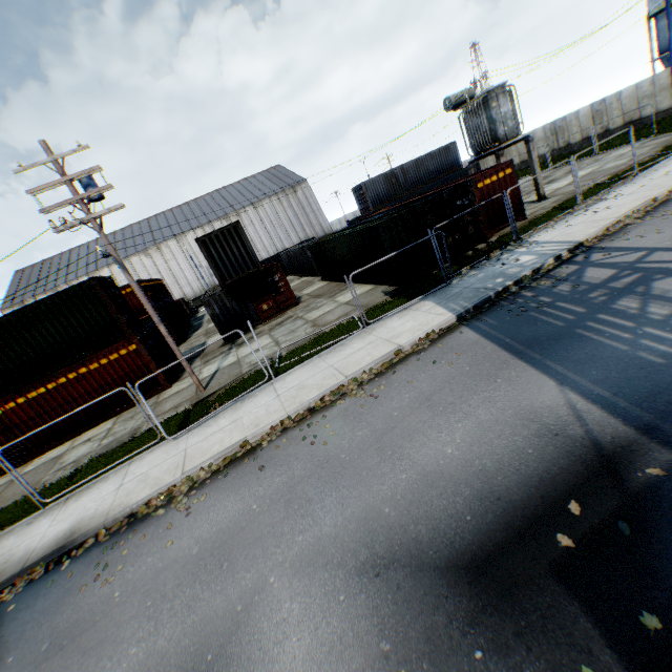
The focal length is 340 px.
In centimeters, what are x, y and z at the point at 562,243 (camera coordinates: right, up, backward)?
(794, 326, -1179)

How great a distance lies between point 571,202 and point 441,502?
57.8ft

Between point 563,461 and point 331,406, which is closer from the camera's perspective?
point 563,461

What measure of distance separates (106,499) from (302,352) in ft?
23.6

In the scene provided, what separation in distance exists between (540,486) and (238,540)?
4865 millimetres

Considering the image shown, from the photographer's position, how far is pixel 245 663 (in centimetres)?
402

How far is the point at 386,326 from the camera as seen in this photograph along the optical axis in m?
11.7

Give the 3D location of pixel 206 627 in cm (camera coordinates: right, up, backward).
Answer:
(-179, -402, -464)

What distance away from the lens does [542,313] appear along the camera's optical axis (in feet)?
27.7

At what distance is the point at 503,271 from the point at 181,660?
12540 millimetres

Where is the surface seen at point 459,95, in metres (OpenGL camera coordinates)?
(7.16, 13.99, -19.50)

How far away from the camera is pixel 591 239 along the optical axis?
1134cm

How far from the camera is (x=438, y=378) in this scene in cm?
777

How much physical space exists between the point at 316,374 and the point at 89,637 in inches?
279

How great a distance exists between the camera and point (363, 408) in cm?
793

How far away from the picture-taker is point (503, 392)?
642cm

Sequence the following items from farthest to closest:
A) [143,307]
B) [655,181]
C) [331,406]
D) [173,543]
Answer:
[143,307], [655,181], [331,406], [173,543]

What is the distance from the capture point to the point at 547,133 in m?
36.1

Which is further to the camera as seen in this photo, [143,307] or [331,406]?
[143,307]

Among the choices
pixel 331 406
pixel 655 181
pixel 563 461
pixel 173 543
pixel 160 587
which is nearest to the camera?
pixel 563 461

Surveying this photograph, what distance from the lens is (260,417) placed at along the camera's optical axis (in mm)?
9367

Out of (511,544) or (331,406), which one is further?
(331,406)

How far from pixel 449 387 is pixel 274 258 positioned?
124ft
